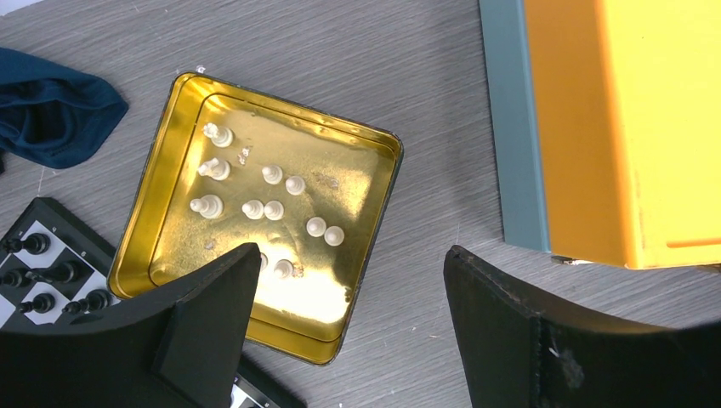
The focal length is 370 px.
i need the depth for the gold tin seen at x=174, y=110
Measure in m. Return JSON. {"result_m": 0.27}
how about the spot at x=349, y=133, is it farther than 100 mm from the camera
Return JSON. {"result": true}
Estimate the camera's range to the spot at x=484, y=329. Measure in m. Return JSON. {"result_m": 0.10}
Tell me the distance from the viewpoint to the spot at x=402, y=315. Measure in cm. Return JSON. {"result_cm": 30}
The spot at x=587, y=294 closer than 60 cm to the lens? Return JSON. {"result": true}
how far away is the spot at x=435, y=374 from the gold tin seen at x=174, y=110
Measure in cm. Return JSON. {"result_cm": 29}
